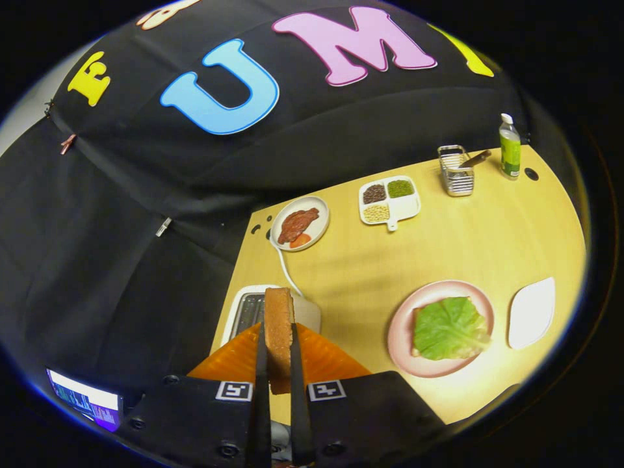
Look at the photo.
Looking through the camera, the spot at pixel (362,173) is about 682 mm away.
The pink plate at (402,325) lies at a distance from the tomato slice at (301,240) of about 388 mm.
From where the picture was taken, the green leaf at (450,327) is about 267 mm away.
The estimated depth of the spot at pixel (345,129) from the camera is 536 mm.
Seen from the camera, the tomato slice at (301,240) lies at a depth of 620 mm.
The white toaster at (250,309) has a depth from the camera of 348 mm.
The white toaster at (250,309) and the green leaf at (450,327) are 356 mm apart.
